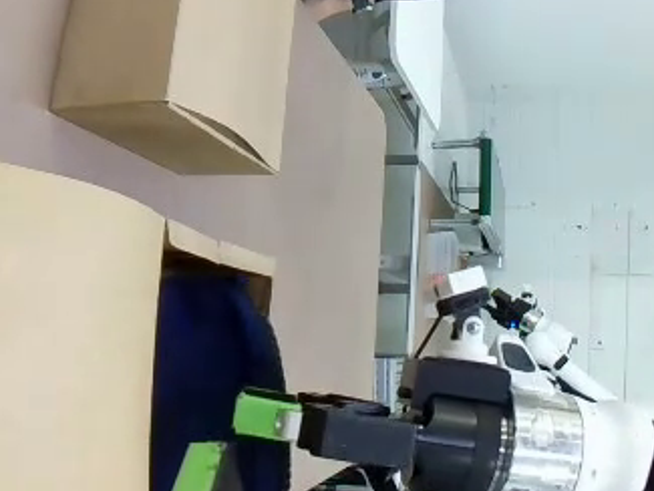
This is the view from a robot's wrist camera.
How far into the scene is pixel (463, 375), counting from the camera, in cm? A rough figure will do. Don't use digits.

forty-six centimetres

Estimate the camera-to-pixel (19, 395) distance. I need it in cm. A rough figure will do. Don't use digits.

twenty-nine centimetres

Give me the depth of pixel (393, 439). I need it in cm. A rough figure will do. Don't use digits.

forty-three centimetres

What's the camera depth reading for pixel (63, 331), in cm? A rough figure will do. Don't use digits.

thirty-two centimetres

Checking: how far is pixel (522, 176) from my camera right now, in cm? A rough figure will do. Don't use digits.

three hundred forty-four centimetres

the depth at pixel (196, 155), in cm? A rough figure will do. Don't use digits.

fifty-four centimetres

